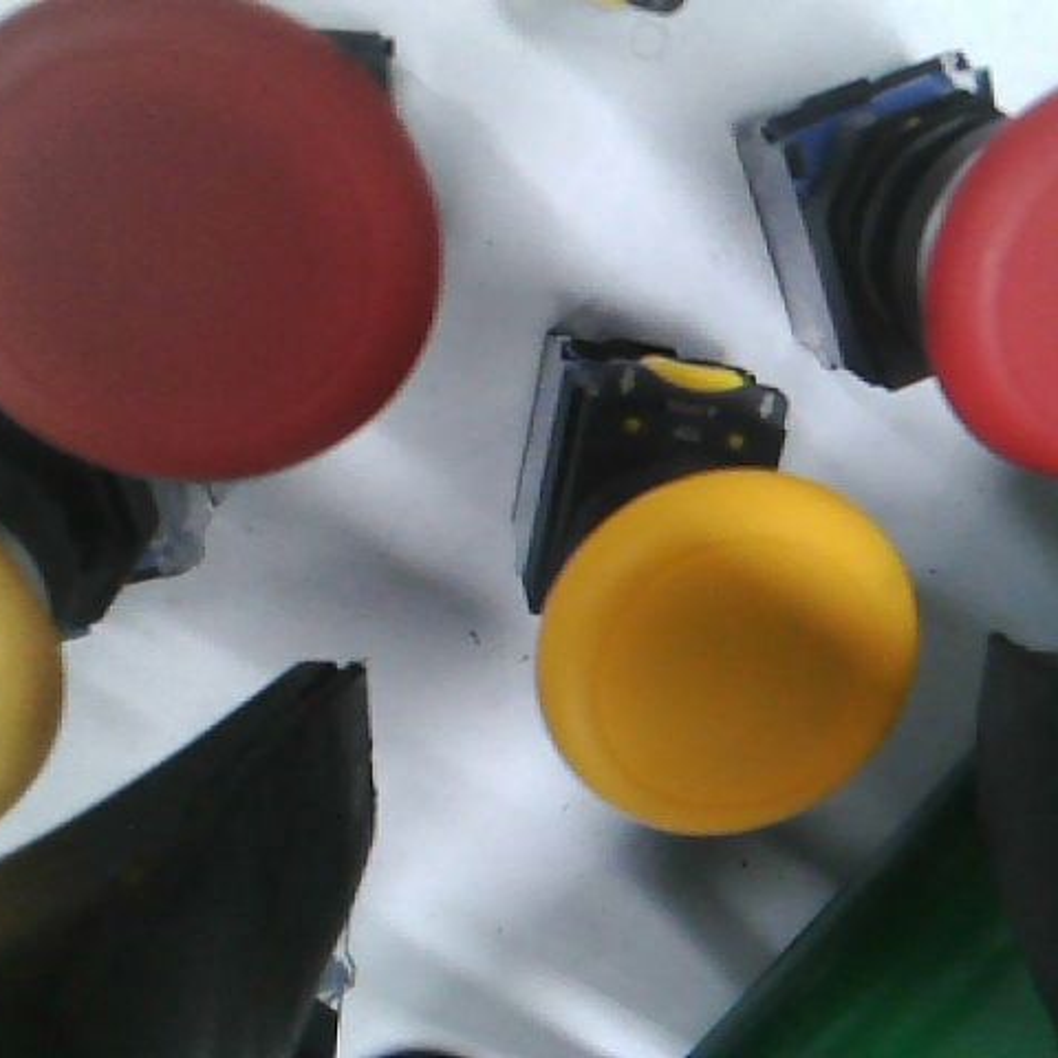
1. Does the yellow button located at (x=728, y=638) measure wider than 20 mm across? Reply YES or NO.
YES
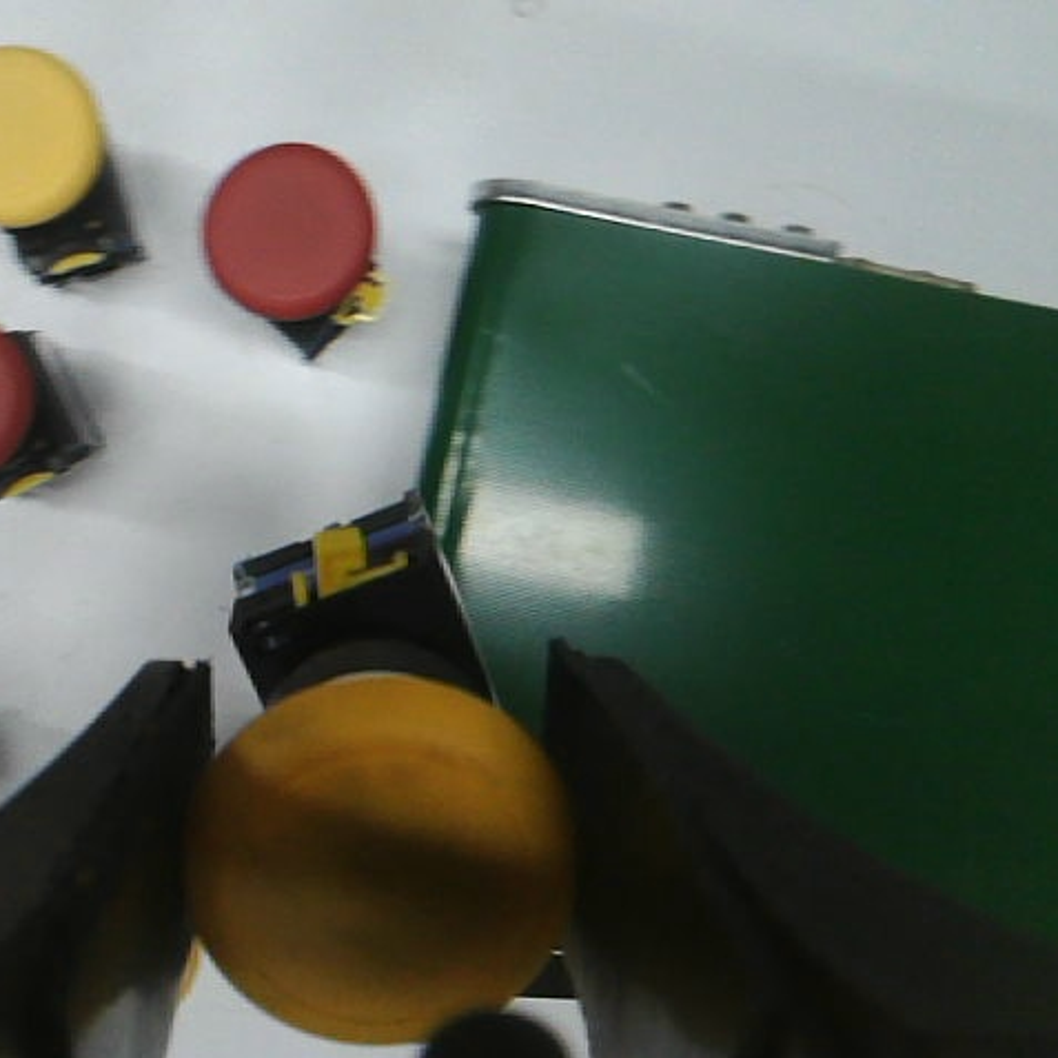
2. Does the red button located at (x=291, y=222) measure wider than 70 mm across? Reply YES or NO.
NO
